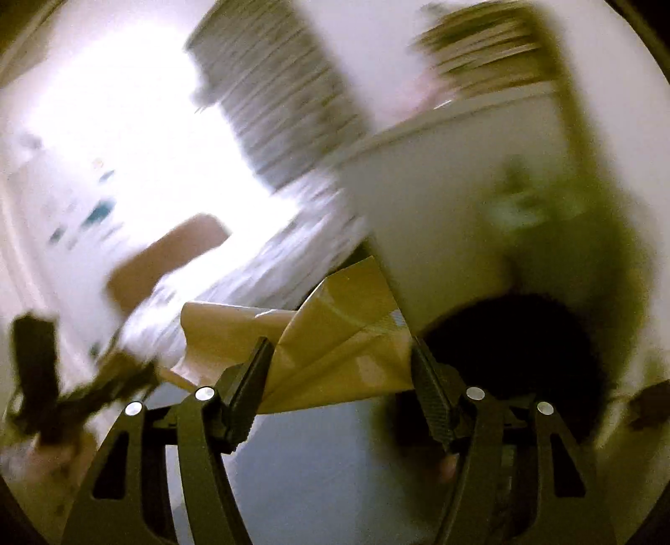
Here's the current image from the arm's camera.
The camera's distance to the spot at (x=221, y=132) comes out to 6.7 ft.
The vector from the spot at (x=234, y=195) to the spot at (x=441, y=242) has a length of 8.1 ft.
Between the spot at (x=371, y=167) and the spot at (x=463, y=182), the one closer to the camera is the spot at (x=463, y=182).
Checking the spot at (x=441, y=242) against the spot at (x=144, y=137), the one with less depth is the spot at (x=441, y=242).
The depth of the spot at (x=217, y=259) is 7.5 ft.
